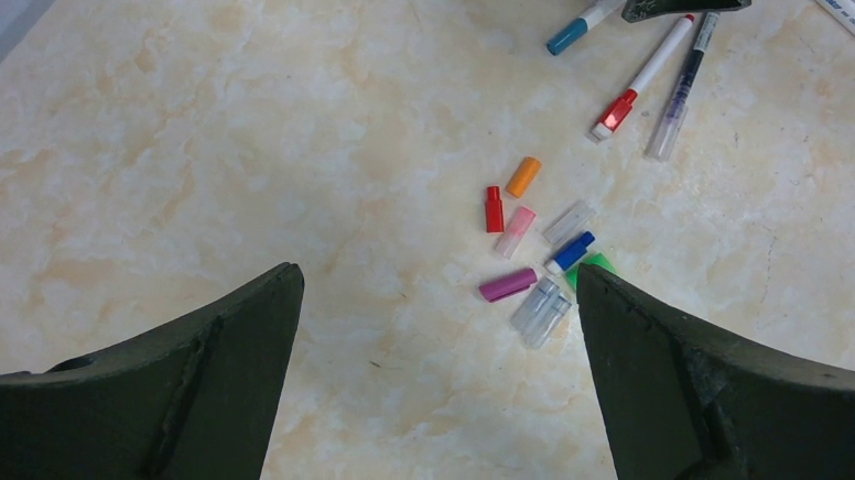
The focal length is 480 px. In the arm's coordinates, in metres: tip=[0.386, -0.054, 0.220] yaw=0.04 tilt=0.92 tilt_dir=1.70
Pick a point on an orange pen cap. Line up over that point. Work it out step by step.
Orange pen cap: at (528, 168)
Spot straight below the gripper: (469, 255)
Offset right in the picture: about 0.043 m
Offset up in the picture: about 0.062 m
Picture right, in the arm's axes = (cos(yaw), sin(yaw)) = (cos(0.04), sin(0.04)) = (0.999, 0.040)
Picture up, in the arm's axes = (-sin(yaw), cos(yaw)) = (-0.040, 0.999)
Move = offset right * picture right + offset up * picture up = 0.043 * (0.999, 0.040) + 0.062 * (-0.040, 0.999) = (0.040, 0.064) m
Target = tip + move = (0.386, -0.054) + (0.040, 0.064) = (0.426, 0.010) m
Distance to move = sqrt(0.040^2 + 0.064^2) = 0.075 m
Already lined up (within 0.02 m)? 0.075 >= 0.02, so no
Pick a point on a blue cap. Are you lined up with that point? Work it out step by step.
Blue cap: at (576, 28)
Spot straight below the gripper: (469, 255)
Offset right in the picture: about 0.079 m
Offset up in the picture: about 0.166 m
Picture right, in the arm's axes = (cos(yaw), sin(yaw)) = (cos(0.04), sin(0.04)) = (0.999, 0.040)
Picture up, in the arm's axes = (-sin(yaw), cos(yaw)) = (-0.040, 0.999)
Move = offset right * picture right + offset up * picture up = 0.079 * (0.999, 0.040) + 0.166 * (-0.040, 0.999) = (0.072, 0.169) m
Target = tip + move = (0.386, -0.054) + (0.072, 0.169) = (0.458, 0.115) m
Distance to move = sqrt(0.072^2 + 0.169^2) = 0.184 m
Lined up (within 0.02 m)? 0.184 >= 0.02, so no
